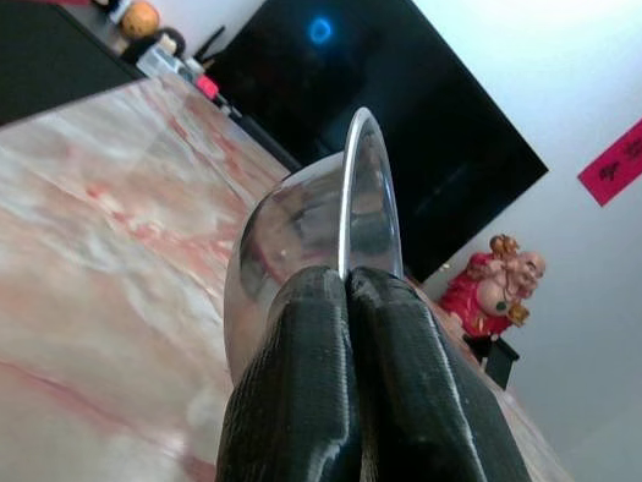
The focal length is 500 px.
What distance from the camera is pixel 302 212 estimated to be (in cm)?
13.5

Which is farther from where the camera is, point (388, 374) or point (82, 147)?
point (82, 147)

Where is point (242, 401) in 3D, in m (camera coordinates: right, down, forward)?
(-0.010, 0.021, 0.065)

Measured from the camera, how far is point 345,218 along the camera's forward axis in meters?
0.121

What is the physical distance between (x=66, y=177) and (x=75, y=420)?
18.7cm

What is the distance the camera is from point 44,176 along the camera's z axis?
0.995ft

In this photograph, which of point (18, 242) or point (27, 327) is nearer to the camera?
point (27, 327)

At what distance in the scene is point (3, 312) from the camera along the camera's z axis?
203 mm

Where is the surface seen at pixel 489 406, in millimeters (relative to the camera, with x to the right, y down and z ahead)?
(22, 22, 65)

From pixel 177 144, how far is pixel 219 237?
0.561ft

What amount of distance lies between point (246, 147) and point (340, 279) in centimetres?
72.8

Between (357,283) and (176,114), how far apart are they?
2.019ft

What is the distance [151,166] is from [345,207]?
0.366 meters

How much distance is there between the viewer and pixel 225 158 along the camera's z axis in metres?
0.662

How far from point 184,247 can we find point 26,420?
0.207m

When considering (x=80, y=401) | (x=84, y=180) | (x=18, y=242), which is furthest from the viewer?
(x=84, y=180)

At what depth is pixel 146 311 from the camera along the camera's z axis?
0.277m

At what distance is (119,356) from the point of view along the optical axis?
0.234 m

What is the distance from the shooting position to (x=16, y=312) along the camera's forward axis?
0.682 feet

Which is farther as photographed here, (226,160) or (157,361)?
(226,160)

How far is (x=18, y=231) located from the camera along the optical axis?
24.9cm

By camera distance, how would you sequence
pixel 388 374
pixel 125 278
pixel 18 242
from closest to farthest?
pixel 388 374 < pixel 18 242 < pixel 125 278

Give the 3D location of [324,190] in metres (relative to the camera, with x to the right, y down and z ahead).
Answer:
(0.001, -0.013, 0.135)
